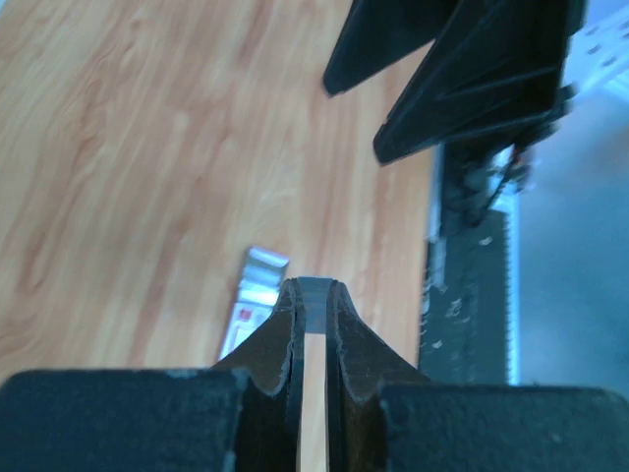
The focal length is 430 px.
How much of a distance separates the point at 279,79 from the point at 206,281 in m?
0.250

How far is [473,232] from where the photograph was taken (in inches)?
20.54

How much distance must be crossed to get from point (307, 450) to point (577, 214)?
1.672 ft

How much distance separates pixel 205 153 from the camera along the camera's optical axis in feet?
1.397

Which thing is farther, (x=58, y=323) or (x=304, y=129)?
(x=304, y=129)

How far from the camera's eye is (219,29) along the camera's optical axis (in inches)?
18.79

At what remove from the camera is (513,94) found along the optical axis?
0.597ft

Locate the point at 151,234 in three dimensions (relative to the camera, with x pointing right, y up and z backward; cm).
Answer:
(-14.6, 0.1, -38.2)

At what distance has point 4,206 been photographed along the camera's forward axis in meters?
0.345

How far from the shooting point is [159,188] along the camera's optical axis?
0.397 m

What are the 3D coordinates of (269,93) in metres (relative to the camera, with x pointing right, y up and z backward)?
(-0.050, 0.159, -0.476)

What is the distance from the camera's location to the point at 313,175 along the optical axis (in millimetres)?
466

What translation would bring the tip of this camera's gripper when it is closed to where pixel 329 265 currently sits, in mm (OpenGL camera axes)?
(15, -12, -291)

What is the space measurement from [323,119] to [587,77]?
0.970 feet

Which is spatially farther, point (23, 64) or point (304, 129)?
point (304, 129)

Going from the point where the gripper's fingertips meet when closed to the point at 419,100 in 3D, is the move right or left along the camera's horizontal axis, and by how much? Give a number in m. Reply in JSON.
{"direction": "right", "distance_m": 0.042}

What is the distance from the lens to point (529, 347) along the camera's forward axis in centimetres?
50.1

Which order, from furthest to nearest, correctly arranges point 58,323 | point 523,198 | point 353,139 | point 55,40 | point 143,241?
point 523,198, point 353,139, point 55,40, point 143,241, point 58,323

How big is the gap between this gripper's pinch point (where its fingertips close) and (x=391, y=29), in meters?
0.151

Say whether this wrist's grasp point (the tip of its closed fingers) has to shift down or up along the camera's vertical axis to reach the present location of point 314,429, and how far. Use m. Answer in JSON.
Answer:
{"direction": "down", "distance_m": 0.156}

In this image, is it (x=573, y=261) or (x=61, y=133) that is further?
(x=573, y=261)

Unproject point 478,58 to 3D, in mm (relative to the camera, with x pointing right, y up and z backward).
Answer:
(63, 69, -163)

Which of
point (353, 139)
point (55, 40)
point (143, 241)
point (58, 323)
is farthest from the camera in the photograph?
point (353, 139)

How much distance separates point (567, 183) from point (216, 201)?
52.0 centimetres

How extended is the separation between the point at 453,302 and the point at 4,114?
0.476 m

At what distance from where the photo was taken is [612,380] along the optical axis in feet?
1.771

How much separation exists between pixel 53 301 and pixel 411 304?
33.8 cm
